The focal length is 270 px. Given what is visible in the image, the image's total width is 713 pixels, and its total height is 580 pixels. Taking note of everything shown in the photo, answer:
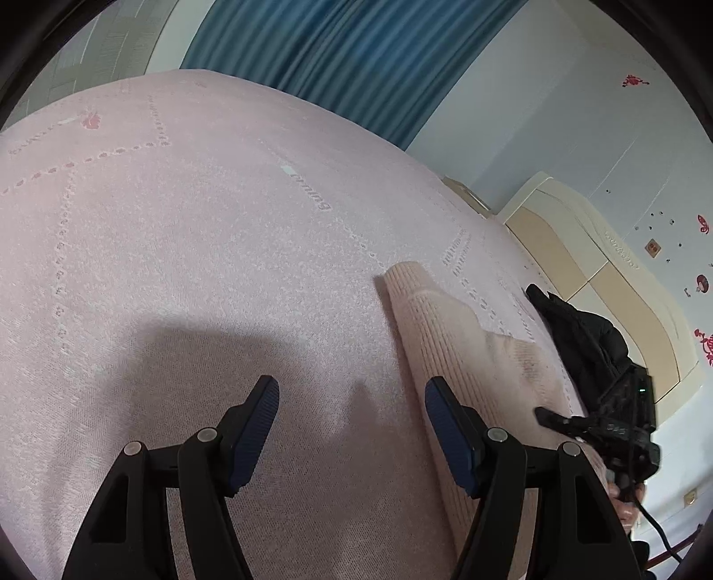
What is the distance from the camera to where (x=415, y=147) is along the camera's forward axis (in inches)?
73.55

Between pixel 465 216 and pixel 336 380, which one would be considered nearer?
pixel 336 380

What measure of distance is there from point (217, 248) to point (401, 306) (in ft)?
0.552

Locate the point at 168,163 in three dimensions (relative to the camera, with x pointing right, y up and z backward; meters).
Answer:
(-0.219, 0.174, -0.237)

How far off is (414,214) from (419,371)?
430 millimetres

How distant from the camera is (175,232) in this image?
0.614 ft

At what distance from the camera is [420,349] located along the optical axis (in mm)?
212

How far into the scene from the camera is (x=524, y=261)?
1.206m

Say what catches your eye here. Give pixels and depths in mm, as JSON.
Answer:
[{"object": "beige ribbed sweater", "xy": [446, 335], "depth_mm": 211}, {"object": "cream headboard", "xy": [579, 250], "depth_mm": 1146}, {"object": "black jacket", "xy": [579, 330], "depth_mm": 526}, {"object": "pink bedspread", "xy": [178, 223], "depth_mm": 195}]

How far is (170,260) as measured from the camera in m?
0.169

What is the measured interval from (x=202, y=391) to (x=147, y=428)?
0.040 meters

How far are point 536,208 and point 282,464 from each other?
6.517ft

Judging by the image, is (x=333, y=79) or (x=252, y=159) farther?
(x=333, y=79)

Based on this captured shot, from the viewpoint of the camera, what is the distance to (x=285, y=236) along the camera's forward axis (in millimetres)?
262

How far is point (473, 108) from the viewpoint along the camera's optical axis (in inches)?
62.88

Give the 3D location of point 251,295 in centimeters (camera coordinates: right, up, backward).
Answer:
(-7.5, 1.1, -19.2)

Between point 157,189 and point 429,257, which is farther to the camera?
point 429,257

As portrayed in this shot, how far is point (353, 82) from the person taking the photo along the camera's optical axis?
1436mm
